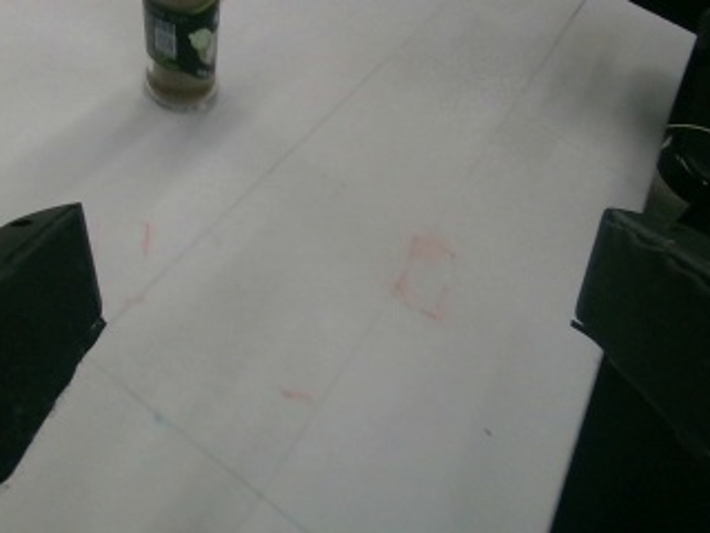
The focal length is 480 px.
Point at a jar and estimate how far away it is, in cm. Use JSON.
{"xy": [183, 56], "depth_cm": 24.8}
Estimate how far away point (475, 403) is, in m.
0.222
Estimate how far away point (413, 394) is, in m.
0.217
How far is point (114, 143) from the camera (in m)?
0.253
